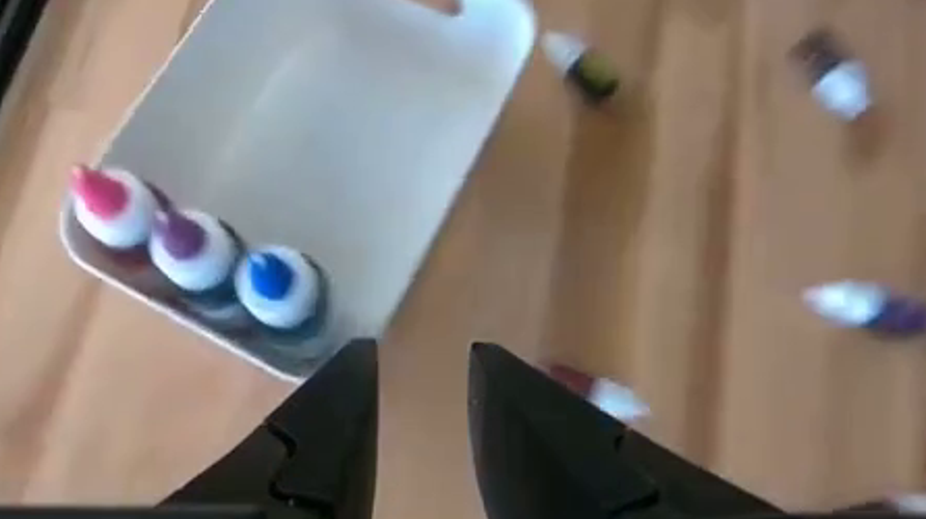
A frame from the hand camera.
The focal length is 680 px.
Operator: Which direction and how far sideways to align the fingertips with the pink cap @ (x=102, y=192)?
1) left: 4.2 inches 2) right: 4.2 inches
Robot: 1
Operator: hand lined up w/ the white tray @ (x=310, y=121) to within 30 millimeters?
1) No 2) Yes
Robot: 1
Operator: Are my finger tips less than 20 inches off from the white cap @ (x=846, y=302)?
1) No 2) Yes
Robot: 2
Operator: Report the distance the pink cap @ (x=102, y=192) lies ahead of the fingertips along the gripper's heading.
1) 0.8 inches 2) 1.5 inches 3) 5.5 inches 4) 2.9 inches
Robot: 3
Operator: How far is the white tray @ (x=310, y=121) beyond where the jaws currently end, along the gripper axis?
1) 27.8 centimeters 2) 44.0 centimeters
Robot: 1
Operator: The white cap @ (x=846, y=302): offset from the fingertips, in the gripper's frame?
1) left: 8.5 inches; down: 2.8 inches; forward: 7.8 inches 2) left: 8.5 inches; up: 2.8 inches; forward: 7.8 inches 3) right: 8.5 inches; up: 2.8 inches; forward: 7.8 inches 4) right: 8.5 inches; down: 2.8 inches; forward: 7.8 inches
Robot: 4
